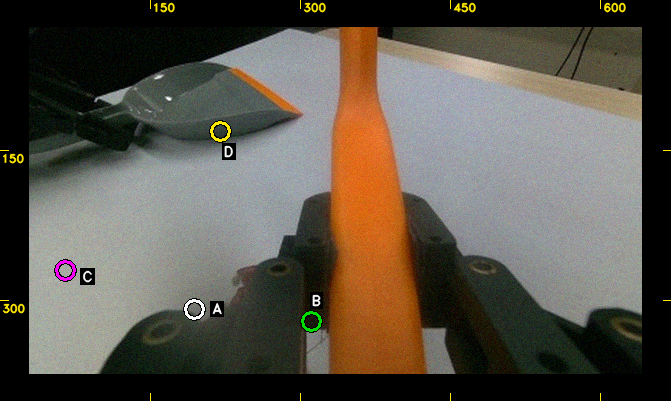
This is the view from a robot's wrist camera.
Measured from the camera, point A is 0.182 m away.
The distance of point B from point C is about 0.223 m.
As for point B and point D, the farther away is point D.
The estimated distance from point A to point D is 0.185 m.
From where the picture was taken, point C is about 0.213 m away.
